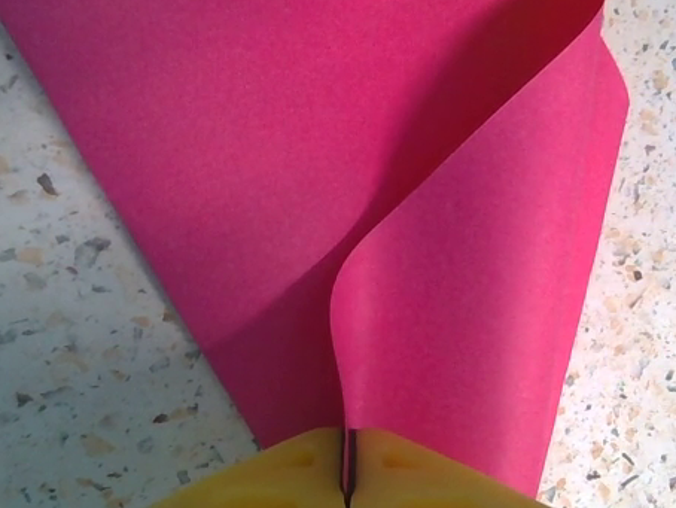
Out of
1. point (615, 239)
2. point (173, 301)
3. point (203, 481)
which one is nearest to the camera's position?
point (203, 481)

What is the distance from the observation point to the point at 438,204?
0.335ft

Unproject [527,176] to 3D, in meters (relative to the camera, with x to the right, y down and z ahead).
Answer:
(0.034, -0.014, 0.104)

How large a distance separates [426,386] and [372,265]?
23 mm

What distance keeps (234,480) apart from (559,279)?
0.225 ft

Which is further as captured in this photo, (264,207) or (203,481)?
(264,207)

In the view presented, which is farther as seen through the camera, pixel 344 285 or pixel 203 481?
pixel 344 285

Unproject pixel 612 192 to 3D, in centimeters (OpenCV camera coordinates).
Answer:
(5.5, -1.2, 11.4)

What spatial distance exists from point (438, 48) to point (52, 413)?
0.09 meters

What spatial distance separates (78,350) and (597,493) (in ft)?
0.33

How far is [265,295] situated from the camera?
9.6cm

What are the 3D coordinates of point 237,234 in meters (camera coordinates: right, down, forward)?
(-0.016, -0.003, 0.094)

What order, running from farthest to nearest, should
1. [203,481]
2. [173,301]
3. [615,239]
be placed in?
[615,239] → [173,301] → [203,481]

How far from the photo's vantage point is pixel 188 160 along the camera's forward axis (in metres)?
0.09

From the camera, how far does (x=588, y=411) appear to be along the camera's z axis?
4.47 inches

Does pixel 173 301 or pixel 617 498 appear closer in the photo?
pixel 173 301

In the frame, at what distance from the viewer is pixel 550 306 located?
10.7 centimetres

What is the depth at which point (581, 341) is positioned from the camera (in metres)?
0.11

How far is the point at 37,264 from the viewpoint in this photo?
0.09 metres

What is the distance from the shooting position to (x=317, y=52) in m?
0.10

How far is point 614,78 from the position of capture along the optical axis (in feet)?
0.37

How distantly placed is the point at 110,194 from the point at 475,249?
0.06 metres

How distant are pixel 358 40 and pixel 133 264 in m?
0.05
